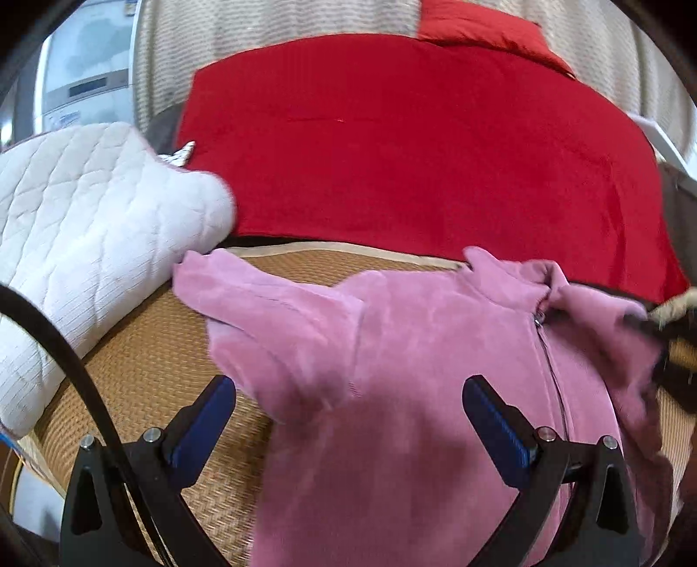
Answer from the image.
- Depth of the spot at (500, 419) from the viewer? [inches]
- 3.0 inches
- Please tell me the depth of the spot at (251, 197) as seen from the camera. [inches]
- 18.5 inches
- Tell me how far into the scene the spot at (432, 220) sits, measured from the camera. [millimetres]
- 440 millimetres
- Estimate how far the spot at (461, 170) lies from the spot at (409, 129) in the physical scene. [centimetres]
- 11.9 centimetres
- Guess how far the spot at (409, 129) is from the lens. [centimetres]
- 40.1 centimetres
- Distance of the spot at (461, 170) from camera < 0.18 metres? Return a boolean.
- false
